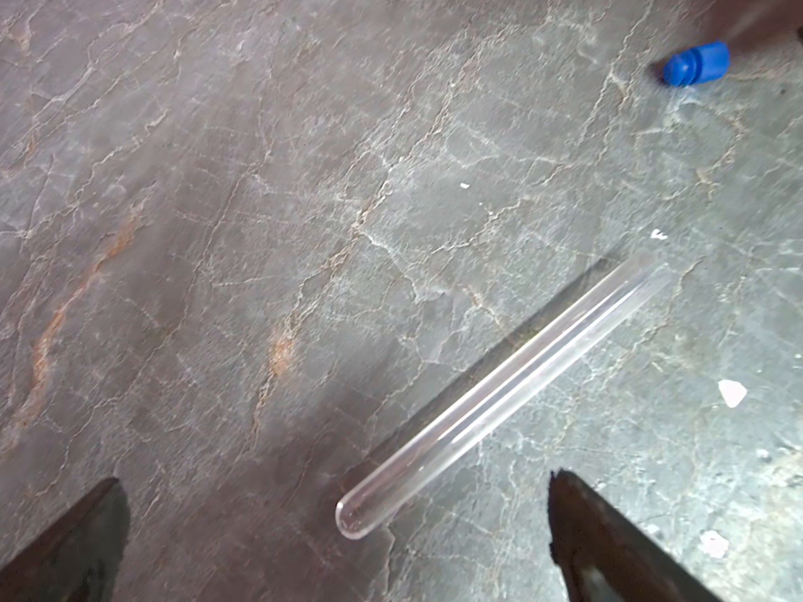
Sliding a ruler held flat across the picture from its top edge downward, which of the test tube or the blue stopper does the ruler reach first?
the blue stopper

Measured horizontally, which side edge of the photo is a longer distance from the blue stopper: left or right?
left

